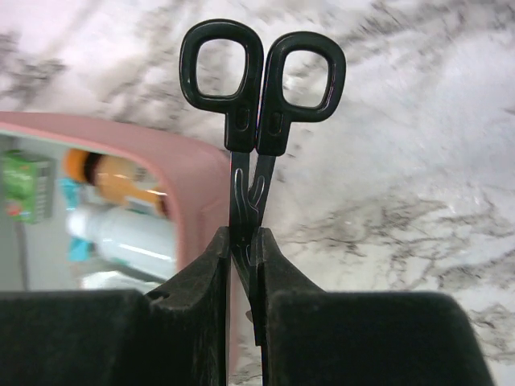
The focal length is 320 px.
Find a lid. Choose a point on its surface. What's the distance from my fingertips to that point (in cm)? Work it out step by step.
Where the fingertips would meet: pixel (244, 233), depth ≈ 14.9 cm
Lid: pixel (79, 219), depth ≈ 23.7 cm
Ahead = object depth - fingertip depth = 23.7 - 14.9 = 8.8 cm
Right of the fingertips ≈ -12.9 cm
Down from the fingertips ≈ 0.0 cm
Distance = √(ahead² + right² + down²) = √(8.8² + (-12.9)² + 0.0²) = 15.6 cm
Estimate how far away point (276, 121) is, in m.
0.13
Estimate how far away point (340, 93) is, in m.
0.12
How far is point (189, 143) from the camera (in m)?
0.22
